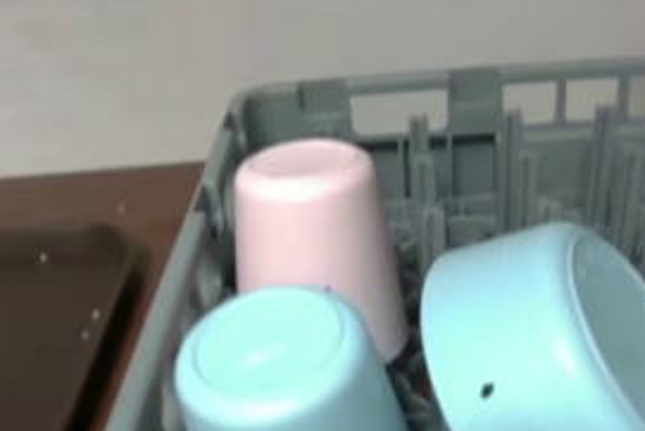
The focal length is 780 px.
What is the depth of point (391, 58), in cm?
58.5
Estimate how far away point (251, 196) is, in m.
0.30
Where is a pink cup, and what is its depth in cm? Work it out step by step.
Pixel: (310, 222)
Edge pixels: (235, 271), (390, 242)
Apparent size = √((390 - 235)² + (271 - 242)²) = 158 px
Actual size ≈ 6.3 cm
Distance from the camera = focal length × actual size / apparent size = 780 × 6.3 / 158 = 31.1 cm
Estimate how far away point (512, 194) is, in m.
0.48
